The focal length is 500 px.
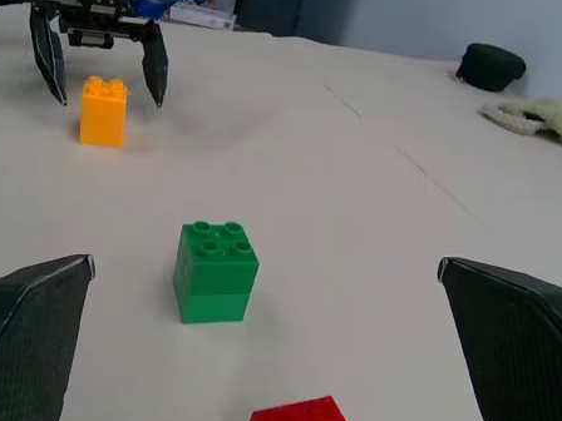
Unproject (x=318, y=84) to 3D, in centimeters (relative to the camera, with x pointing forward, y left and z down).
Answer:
(62.6, -4.5, -15.5)

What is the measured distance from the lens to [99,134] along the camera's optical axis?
0.35 meters

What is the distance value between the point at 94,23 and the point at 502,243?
357 mm

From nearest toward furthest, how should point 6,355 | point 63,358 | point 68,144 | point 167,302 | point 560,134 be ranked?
point 6,355 < point 63,358 < point 167,302 < point 68,144 < point 560,134

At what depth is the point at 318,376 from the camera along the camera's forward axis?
22.6cm

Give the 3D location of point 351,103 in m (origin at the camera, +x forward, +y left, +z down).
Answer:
(0.592, -0.081, -0.124)

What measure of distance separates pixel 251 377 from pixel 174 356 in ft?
0.12

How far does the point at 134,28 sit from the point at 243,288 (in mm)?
272

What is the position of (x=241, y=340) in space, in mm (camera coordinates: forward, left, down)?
(233, 19, 62)

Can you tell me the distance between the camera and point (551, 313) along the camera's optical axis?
0.237ft

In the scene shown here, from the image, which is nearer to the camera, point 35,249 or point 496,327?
point 496,327

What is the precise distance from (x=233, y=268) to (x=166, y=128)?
216mm

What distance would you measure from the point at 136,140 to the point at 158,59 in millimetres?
76

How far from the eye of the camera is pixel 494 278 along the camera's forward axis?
0.282 ft

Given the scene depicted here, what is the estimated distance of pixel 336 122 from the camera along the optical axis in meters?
0.53

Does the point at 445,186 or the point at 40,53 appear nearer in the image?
the point at 40,53

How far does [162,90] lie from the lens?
1.310 feet

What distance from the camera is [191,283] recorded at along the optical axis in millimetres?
217

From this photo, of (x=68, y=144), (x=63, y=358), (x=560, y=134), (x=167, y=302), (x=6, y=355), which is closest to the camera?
(x=6, y=355)

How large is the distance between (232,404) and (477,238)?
0.25 metres

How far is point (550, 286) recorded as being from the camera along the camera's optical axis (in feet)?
0.26

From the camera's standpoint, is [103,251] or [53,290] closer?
[53,290]

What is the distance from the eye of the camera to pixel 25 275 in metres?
0.08
